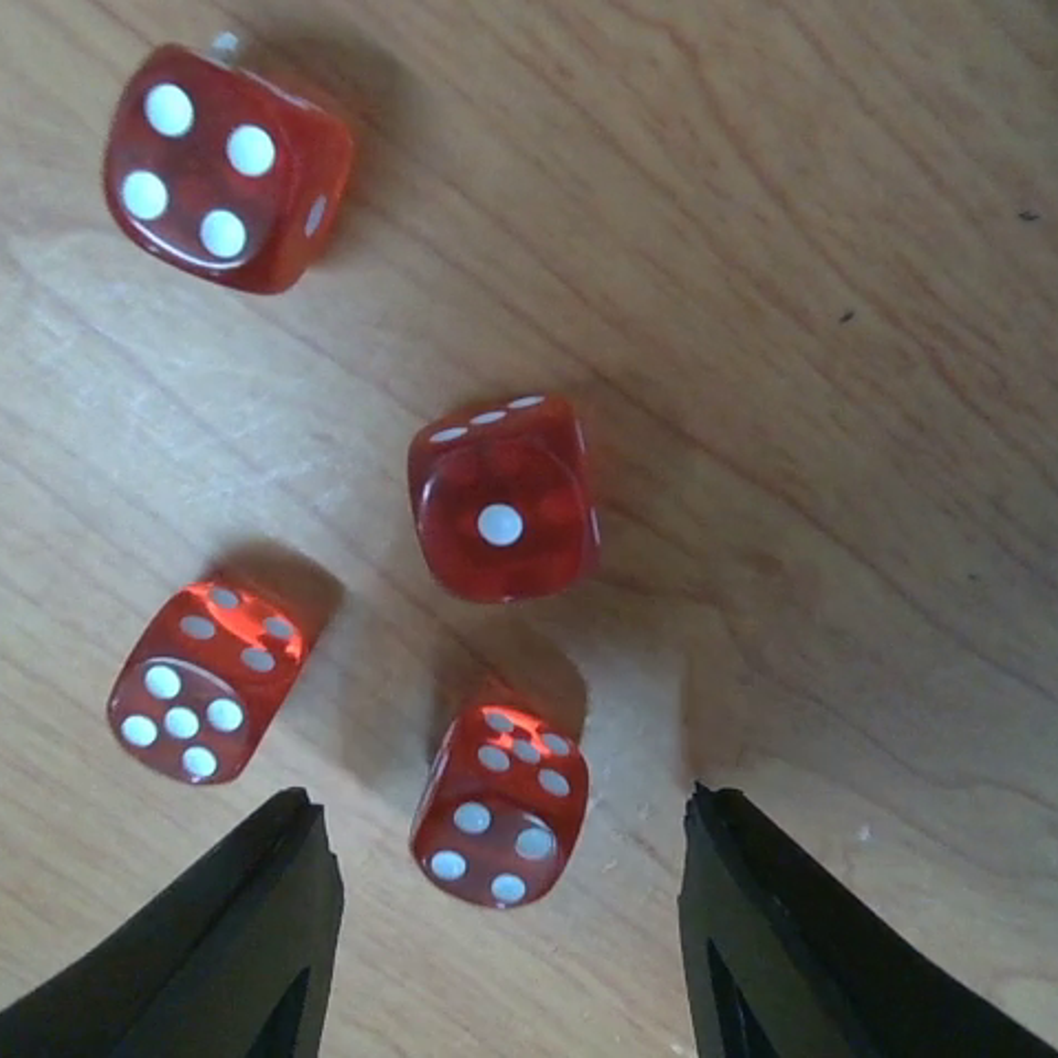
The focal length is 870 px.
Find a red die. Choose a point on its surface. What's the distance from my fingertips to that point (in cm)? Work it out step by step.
Where the fingertips would meet: at (506, 833), depth ~ 9.5 cm
Red die: at (499, 490), depth ~ 7.6 cm
Ahead = object depth - fingertip depth = 7.6 - 9.5 = -1.9 cm
Right of the fingertips ~ -0.1 cm
Down from the fingertips ~ -3.7 cm
Straight-line distance = sqrt(ahead**2 + right**2 + down**2) = sqrt((-1.9)**2 + (-0.1)**2 + (-3.7)**2) = 4.2 cm
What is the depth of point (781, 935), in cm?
6.9
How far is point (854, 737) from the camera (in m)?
0.10
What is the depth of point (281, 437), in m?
0.09
